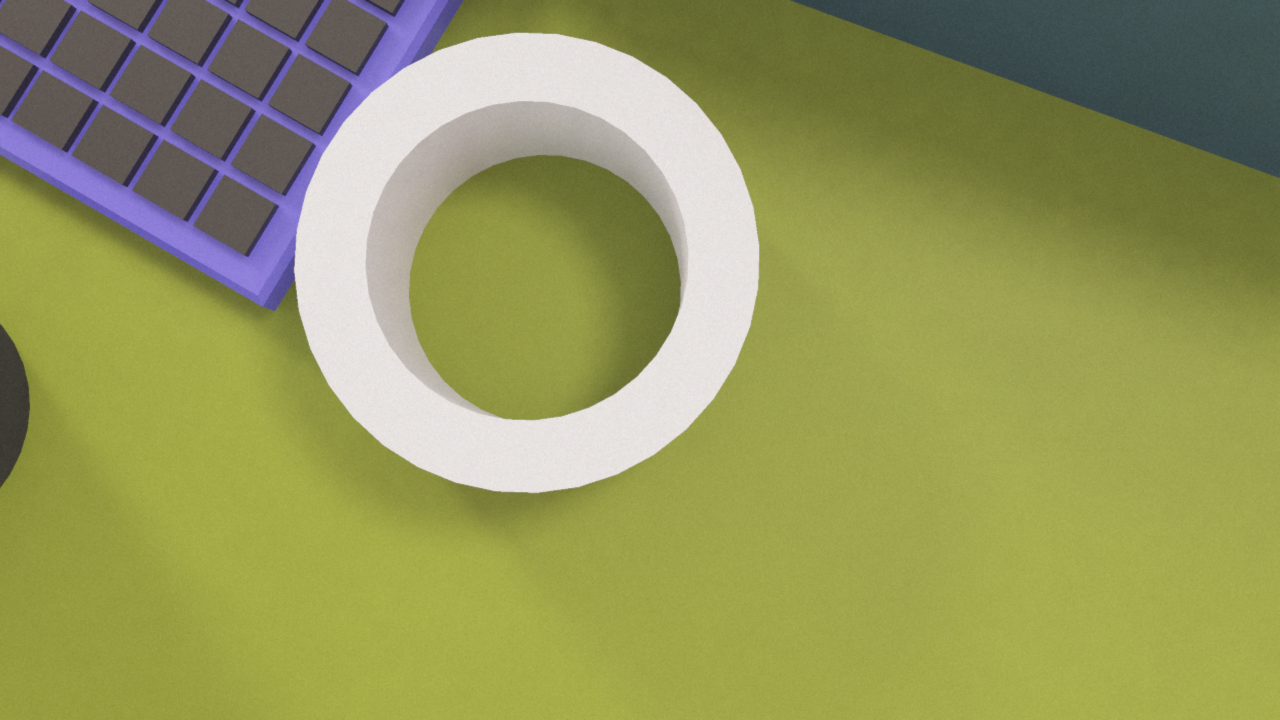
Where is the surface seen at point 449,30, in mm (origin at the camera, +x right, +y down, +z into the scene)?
(-54, -94, 308)

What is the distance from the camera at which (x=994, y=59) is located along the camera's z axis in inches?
11.75

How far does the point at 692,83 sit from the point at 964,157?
0.079 metres

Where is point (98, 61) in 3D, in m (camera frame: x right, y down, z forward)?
(-0.145, -0.080, 0.290)

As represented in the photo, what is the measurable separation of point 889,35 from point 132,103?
208 mm

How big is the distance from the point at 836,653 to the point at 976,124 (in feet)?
0.500

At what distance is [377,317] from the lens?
256mm

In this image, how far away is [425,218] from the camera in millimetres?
300

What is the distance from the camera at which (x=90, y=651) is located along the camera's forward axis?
295 millimetres

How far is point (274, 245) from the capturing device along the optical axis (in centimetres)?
28.9

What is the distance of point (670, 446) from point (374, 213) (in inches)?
4.00

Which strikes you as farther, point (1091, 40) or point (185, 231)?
point (185, 231)

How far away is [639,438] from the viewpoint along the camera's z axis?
0.824 ft

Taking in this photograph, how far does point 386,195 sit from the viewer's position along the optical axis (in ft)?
0.853

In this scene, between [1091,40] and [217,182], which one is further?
[217,182]

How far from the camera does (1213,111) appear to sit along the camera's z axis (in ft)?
0.925

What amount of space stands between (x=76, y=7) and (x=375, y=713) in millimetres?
208

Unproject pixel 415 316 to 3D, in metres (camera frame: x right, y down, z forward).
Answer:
(-0.063, -0.012, 0.302)

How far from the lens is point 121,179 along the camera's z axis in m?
0.288

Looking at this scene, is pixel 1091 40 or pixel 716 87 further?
pixel 716 87
